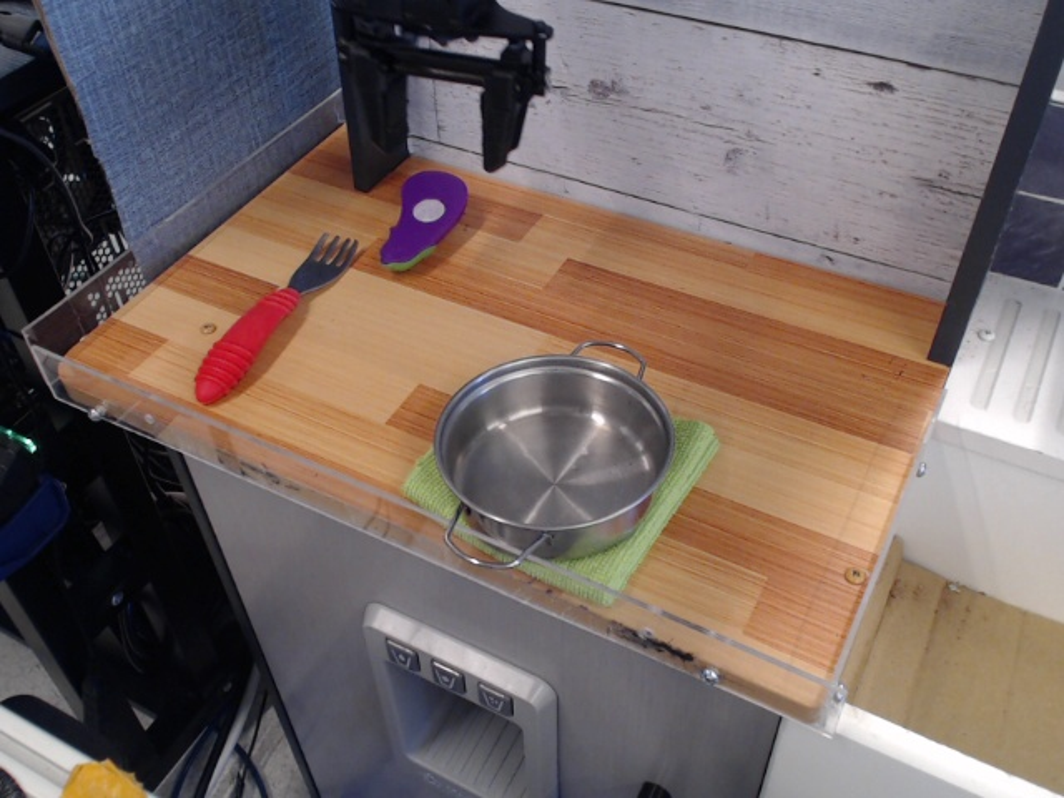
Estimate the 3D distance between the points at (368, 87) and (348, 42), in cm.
2.3
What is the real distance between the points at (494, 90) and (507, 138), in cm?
2.4
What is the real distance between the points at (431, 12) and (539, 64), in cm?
5.1
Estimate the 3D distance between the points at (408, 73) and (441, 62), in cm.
1.9
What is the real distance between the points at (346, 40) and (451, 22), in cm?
6.0
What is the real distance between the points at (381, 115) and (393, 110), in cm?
1.2
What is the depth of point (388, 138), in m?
0.48
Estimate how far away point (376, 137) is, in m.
0.48
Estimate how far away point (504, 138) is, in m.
0.46
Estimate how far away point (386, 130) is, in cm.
48.1
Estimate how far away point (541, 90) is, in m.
0.45
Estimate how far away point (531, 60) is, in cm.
44.3
